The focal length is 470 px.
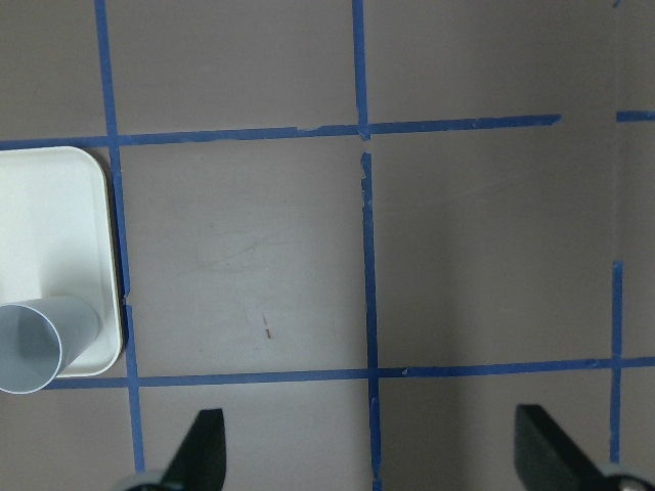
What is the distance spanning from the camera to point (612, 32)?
0.438m

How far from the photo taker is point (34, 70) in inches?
17.59

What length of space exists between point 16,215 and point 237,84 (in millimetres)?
249

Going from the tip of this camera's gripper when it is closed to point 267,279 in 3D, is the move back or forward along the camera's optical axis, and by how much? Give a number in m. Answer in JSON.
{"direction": "forward", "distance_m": 0.305}

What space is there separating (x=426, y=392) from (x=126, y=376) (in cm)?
30.1

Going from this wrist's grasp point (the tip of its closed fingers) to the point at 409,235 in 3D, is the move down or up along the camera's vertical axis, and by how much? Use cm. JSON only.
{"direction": "up", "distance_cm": 6.9}

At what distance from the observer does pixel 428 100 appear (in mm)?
446

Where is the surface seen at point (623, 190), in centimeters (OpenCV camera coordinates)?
(28.0, -5.4, 45.3)

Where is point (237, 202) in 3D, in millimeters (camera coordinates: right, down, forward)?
(-89, -44, 458)

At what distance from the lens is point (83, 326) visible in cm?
43.2

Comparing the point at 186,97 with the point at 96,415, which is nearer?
the point at 186,97

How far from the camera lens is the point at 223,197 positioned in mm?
457

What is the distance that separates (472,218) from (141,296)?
332mm

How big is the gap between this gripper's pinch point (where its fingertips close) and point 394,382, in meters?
0.327

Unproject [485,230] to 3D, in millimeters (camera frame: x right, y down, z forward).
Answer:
(150, -16, 458)

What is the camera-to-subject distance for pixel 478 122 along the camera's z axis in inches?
17.60

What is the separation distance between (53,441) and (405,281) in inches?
15.53

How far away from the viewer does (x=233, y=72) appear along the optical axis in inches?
17.52

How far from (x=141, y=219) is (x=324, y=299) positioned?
194 millimetres

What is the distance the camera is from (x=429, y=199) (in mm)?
455

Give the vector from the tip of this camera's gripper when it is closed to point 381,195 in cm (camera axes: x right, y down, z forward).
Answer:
(3.6, -10.7, 29.5)

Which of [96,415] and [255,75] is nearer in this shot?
[255,75]

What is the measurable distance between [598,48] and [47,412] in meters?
0.644

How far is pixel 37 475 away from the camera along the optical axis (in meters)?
0.489

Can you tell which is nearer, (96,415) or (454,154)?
(454,154)
